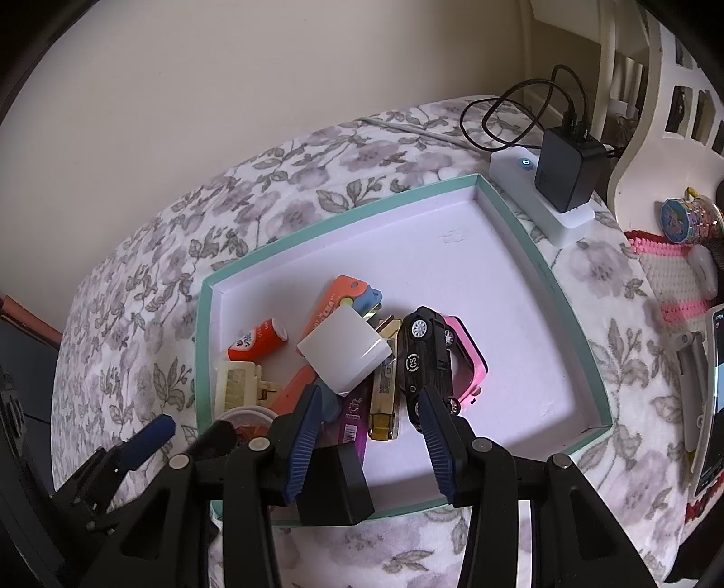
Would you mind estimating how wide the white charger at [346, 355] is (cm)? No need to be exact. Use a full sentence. From the image, the width of the white charger at [346, 355] is estimated at 4 centimetres.
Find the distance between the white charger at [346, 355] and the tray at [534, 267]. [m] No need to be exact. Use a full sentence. A straight line from the white charger at [346, 355] to the tray at [534, 267] would be 0.15 metres long.
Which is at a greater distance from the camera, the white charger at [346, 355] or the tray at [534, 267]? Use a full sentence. From the camera's viewpoint, the farther of the white charger at [346, 355] and the tray at [534, 267] is the tray.
